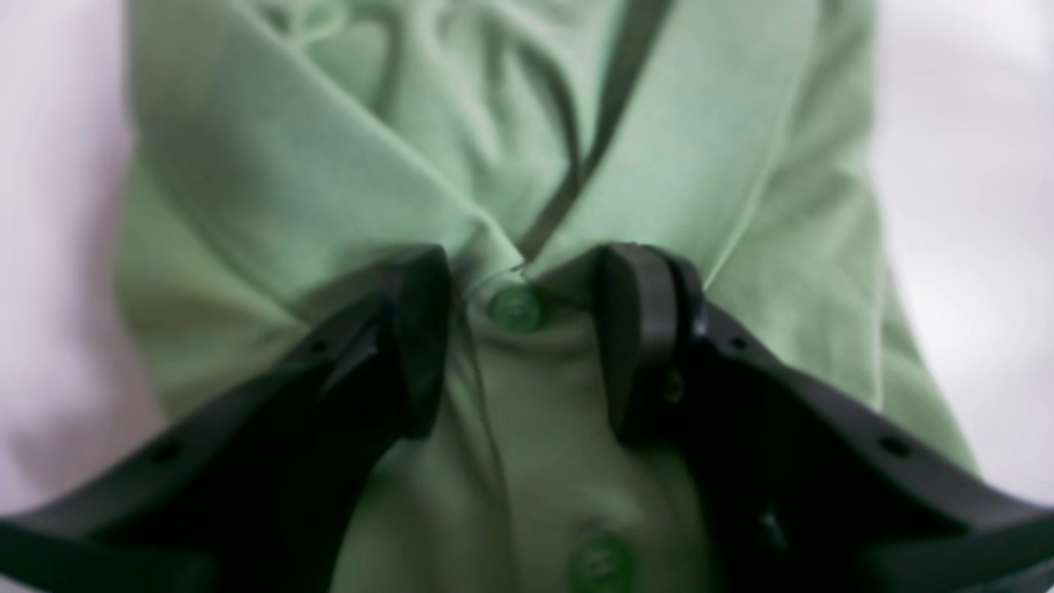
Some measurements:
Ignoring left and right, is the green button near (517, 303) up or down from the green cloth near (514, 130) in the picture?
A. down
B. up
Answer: A
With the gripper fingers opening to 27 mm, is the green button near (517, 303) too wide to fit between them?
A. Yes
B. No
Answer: B
